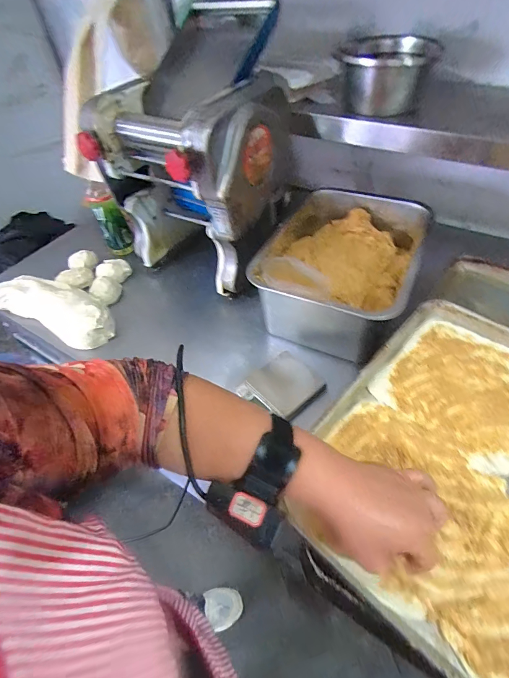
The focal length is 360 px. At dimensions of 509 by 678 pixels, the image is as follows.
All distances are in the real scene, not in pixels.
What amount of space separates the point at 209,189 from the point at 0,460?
0.500 meters

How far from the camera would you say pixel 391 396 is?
47.5 cm

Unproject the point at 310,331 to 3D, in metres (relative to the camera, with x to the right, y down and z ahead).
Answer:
(0.106, -0.013, 0.677)

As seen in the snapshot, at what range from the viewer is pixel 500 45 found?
704 millimetres

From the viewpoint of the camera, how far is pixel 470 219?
0.905 meters

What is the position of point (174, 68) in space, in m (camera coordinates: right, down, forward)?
(-0.166, -0.560, 0.742)

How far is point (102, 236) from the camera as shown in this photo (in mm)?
919

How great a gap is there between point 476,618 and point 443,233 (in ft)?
2.888

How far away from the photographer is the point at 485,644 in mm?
314

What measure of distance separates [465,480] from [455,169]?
2.433ft

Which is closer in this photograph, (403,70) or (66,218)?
(403,70)

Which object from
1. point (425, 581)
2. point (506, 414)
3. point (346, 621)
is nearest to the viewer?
point (425, 581)

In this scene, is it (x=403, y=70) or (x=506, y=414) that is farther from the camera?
(x=403, y=70)

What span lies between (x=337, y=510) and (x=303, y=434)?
68 millimetres

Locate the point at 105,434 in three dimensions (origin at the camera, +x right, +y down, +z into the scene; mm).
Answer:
(-113, 73, 273)

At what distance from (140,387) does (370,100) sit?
0.666 metres

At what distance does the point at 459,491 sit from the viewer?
0.396 metres

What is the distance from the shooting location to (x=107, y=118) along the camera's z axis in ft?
2.095

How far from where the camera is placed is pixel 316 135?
75.4 cm

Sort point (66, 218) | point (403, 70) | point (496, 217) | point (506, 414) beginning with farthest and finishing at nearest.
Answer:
point (66, 218) → point (496, 217) → point (403, 70) → point (506, 414)

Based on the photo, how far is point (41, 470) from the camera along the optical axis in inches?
9.07

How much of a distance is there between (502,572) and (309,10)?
3.361 feet
